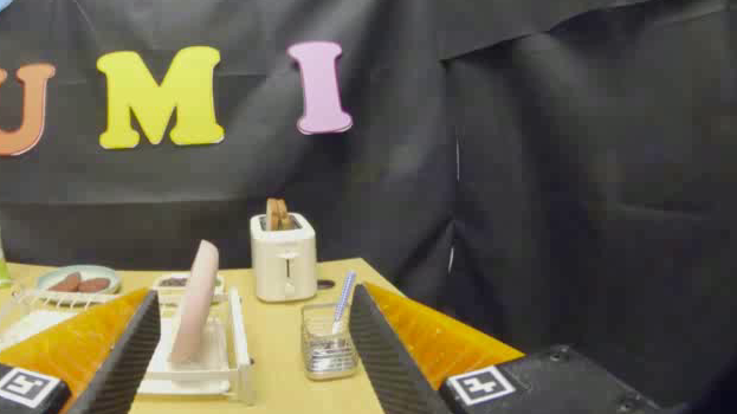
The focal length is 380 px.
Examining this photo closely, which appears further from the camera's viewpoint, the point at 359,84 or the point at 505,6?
the point at 359,84

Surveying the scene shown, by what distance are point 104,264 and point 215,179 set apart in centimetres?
43.7

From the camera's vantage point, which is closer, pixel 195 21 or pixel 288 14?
pixel 195 21

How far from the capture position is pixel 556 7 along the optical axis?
71.1 centimetres

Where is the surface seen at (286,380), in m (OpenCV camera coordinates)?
(-0.090, 0.279, 0.470)

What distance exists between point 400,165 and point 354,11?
565 mm

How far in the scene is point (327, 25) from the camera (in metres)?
1.023

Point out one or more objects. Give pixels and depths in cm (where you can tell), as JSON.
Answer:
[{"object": "spoon", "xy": [343, 297]}, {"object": "pale pink plate", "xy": [198, 301]}, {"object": "white toaster", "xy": [283, 256], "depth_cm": 72.4}, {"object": "white wire rack", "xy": [7, 312]}, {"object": "small clear basket", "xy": [328, 344]}, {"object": "white dish rack", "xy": [204, 372], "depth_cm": 37.2}]

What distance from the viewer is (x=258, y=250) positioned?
2.352 ft

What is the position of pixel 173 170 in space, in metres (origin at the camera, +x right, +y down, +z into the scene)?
(-0.515, -0.101, 0.917)

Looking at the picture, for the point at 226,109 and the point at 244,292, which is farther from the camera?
the point at 226,109

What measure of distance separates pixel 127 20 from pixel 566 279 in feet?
4.635

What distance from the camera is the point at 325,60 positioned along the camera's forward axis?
103.2cm

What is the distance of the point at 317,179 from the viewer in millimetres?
1082

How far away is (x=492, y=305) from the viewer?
42.97 inches

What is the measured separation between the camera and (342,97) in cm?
106.9

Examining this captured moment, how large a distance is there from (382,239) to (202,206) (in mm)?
548

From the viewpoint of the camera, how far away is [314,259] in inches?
29.71
